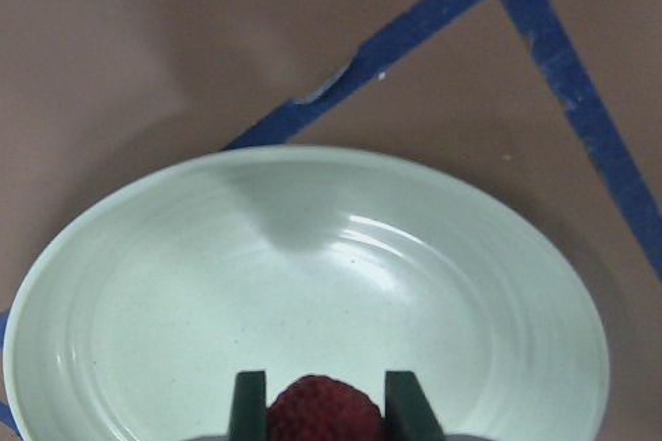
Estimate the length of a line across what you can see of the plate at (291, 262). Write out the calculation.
Physical span ≈ 17.4 cm
Edge pixels: (11, 315), (596, 312)
Span in the image = √((596 - 11)² + (315 - 312)²) = 585 px
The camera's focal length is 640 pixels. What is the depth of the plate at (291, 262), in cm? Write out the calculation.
Distance from the camera = focal length · physical span / span in the image = 640 · 17.4 / 585 = 19.0 cm
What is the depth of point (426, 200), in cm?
17.8
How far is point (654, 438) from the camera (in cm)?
25.0
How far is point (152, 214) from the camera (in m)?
0.184
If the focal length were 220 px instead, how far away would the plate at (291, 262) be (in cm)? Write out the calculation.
Distance from the camera = focal length · physical span / span in the image = 220 · 17.4 / 585 = 6.5 cm
